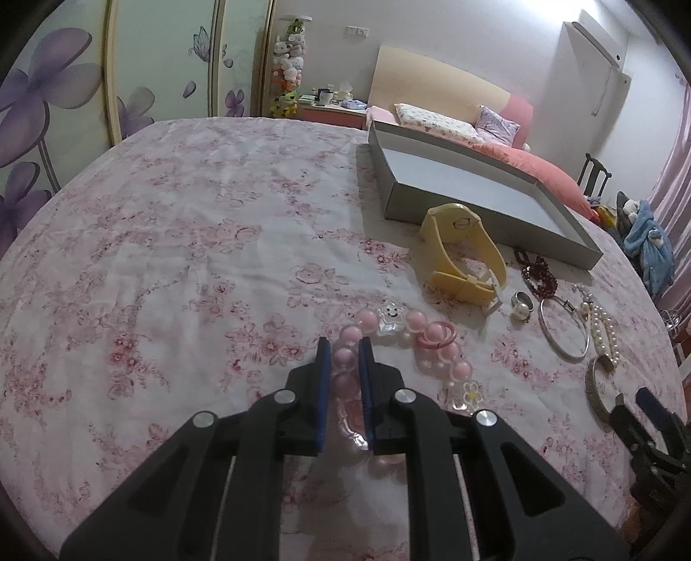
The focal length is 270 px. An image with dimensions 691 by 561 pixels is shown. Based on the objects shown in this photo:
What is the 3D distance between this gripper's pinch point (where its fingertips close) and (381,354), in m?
0.020

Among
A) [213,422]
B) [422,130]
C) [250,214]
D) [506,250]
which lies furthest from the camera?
[422,130]

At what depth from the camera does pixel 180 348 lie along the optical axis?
4.46 inches

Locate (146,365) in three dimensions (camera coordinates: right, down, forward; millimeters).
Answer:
(-100, 42, 102)

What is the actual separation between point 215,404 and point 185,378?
2.0 centimetres

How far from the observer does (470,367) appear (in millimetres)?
133

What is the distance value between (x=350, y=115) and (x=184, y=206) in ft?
5.975

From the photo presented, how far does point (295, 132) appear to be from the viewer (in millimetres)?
337

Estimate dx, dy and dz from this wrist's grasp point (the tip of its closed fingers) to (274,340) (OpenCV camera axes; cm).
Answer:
(-3.5, -0.5, -0.2)

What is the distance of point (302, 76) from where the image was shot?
1.632 meters

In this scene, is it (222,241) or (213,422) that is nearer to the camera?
(213,422)

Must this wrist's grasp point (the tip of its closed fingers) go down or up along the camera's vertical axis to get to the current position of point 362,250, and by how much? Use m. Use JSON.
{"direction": "up", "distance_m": 0.056}

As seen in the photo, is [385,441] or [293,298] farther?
[293,298]

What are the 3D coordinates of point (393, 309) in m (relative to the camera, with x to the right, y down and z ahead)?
(0.029, 0.017, 0.155)

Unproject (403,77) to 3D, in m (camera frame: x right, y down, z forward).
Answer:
(0.454, -1.591, 1.582)

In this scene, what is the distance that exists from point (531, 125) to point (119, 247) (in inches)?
114.06

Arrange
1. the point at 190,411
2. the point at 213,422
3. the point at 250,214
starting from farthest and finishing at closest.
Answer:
1. the point at 250,214
2. the point at 190,411
3. the point at 213,422

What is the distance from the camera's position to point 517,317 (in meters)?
0.169

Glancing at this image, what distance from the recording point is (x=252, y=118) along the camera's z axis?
0.371 m

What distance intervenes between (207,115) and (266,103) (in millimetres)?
791

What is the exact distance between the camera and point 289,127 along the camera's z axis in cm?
35.1

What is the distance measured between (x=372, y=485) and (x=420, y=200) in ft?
0.641

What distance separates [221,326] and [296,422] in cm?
8.0

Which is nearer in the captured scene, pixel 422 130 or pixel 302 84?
pixel 422 130

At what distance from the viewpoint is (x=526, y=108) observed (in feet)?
5.165

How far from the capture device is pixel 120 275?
13.0cm

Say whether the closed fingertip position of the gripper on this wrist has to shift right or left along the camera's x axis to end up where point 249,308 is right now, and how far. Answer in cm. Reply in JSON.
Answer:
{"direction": "left", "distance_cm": 5.1}
